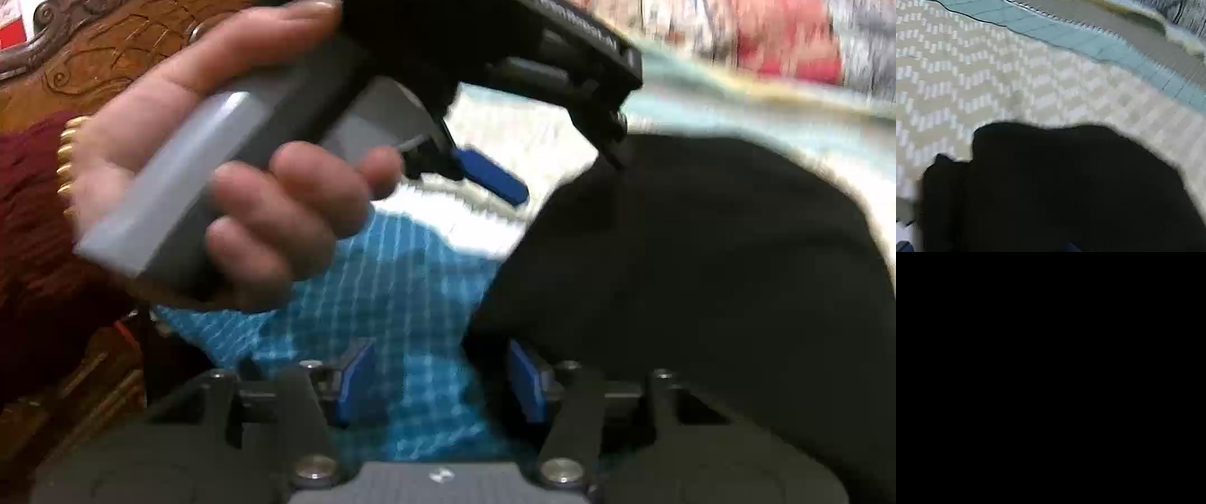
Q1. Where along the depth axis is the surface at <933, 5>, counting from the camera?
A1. 14.8 inches

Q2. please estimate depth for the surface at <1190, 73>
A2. 26.7 inches

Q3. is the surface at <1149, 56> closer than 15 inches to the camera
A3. nope

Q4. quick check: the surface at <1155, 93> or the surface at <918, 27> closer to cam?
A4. the surface at <918, 27>

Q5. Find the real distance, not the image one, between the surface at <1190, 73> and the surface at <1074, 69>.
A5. 14.2 inches

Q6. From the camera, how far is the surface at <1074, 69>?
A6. 17.1 inches

